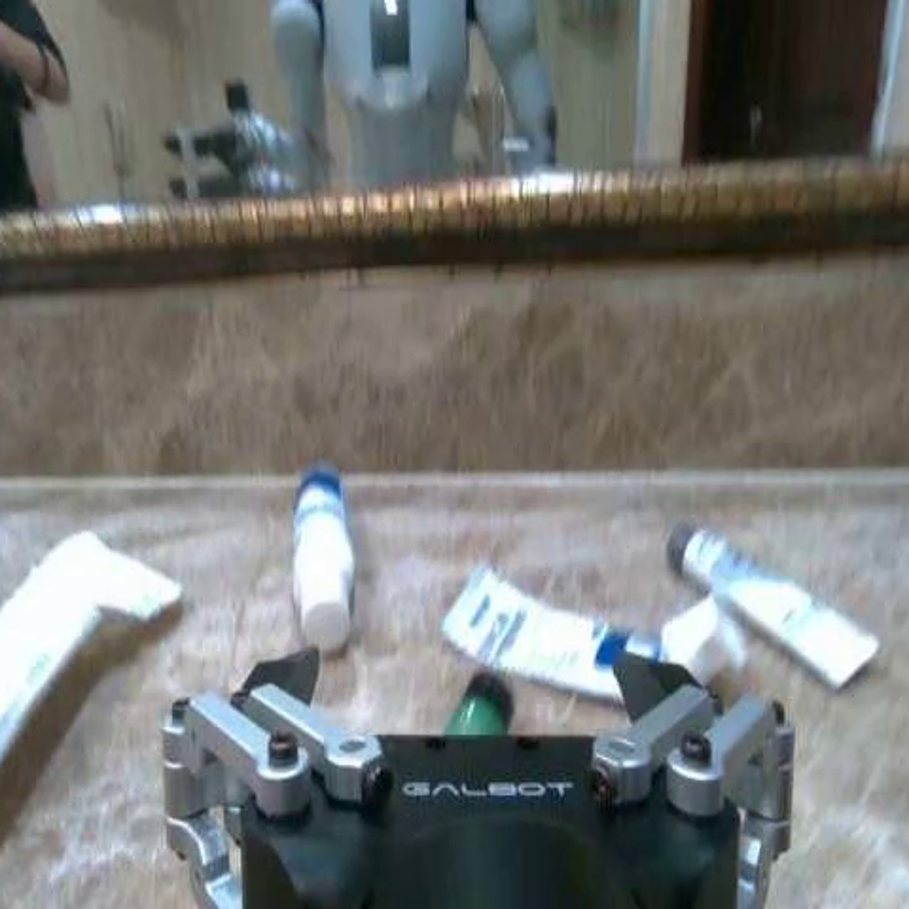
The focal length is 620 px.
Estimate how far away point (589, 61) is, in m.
2.54
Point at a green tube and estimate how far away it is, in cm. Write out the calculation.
Pixel: (480, 707)
Endpoints: (460, 698), (510, 725)
Apparent span = sqrt((510 - 460)^2 + (725 - 698)^2) = 57 px
Physical span ≈ 2.4 cm
Distance from the camera = focal length * physical span / apparent span = 620 * 2.4 / 57 = 26.1 cm
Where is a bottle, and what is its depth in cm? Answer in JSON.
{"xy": [322, 561], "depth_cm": 35.9}
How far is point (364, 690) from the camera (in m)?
0.32
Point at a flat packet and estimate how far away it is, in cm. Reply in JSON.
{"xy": [4, 663], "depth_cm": 27.8}
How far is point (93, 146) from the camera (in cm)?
216.2
